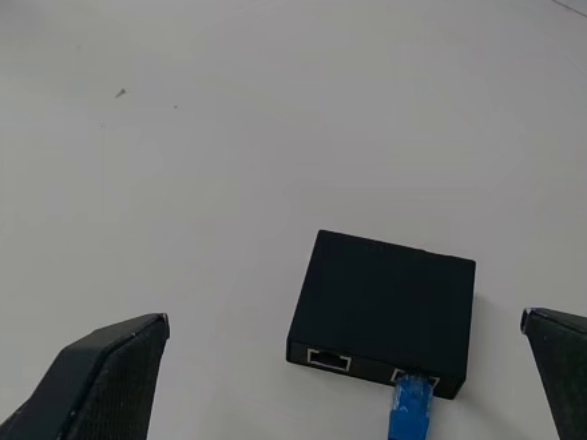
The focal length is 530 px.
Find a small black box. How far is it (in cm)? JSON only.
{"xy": [383, 313], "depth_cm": 16.2}
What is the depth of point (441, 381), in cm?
15.4
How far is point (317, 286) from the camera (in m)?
0.167
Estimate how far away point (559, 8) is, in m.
0.296
